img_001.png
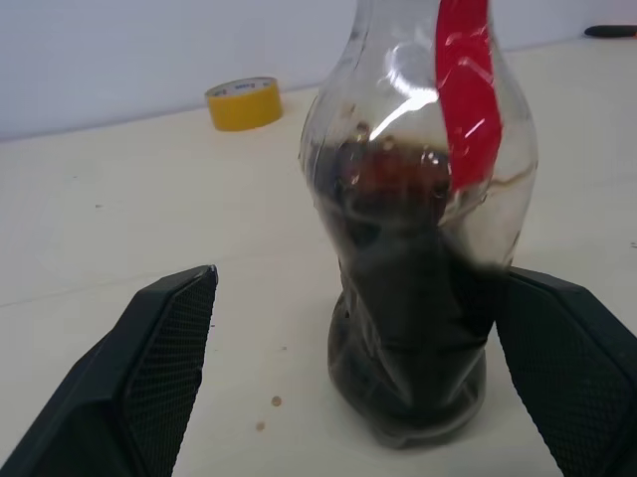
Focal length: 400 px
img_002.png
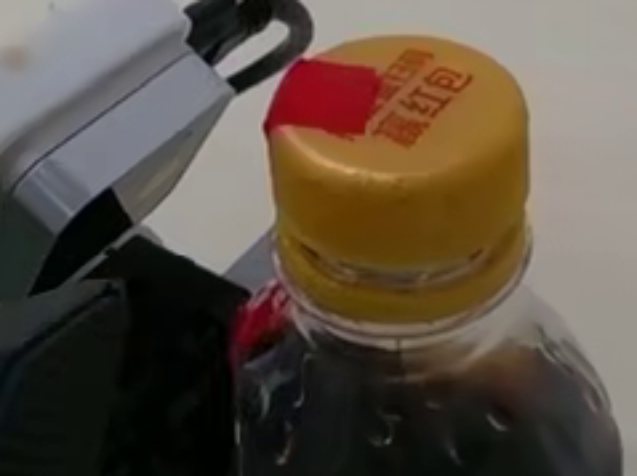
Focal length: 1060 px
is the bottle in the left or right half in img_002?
right

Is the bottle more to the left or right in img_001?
right

